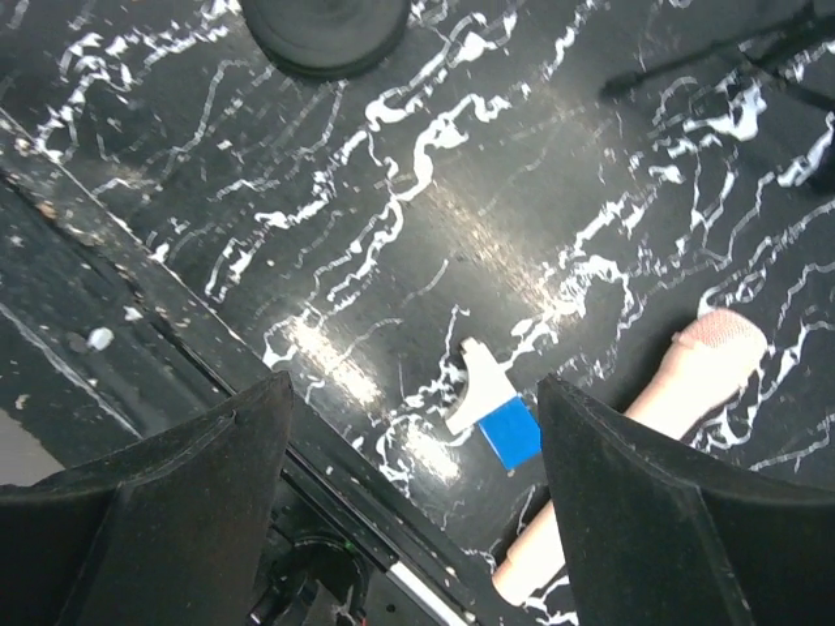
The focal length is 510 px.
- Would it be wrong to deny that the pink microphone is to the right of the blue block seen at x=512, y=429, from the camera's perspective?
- yes
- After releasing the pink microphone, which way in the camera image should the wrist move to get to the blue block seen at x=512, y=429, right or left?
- left
